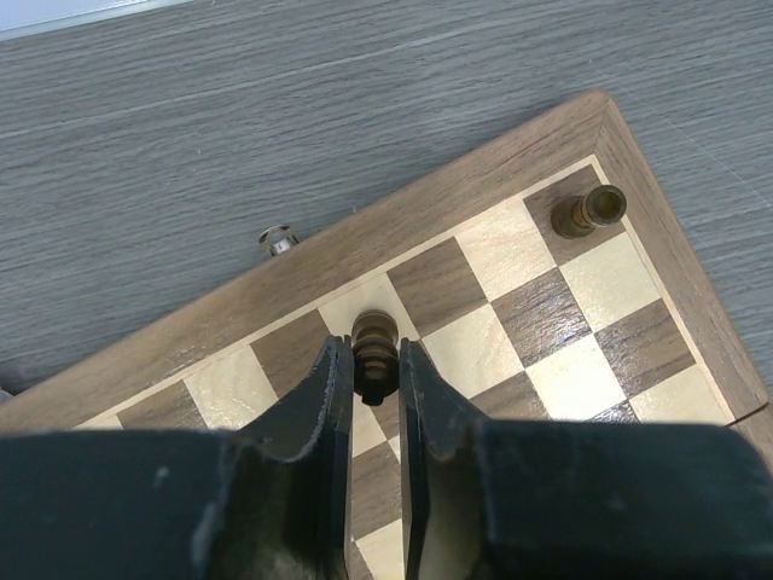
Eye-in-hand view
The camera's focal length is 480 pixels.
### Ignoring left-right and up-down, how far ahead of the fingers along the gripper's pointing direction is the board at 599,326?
2.6 centimetres

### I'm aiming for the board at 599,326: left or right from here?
right

